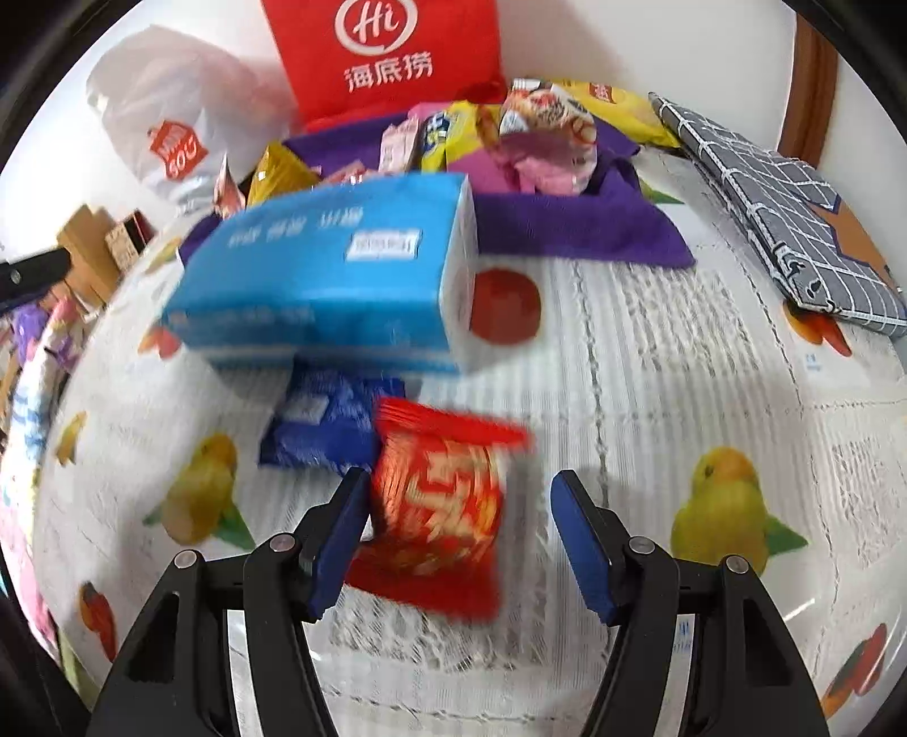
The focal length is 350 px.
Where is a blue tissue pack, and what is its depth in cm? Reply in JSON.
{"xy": [344, 275], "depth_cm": 11.3}
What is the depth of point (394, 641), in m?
0.098
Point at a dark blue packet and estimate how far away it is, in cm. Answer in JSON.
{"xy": [322, 426], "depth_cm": 12.9}
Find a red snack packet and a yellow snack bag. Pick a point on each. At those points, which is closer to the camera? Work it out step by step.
Red snack packet: at (439, 471), depth ≈ 10.9 cm
Yellow snack bag: at (282, 172), depth ≈ 21.2 cm
Comparison: 10.9 < 21.2
Answer: red snack packet
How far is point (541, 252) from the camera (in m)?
0.184
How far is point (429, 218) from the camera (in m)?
0.121
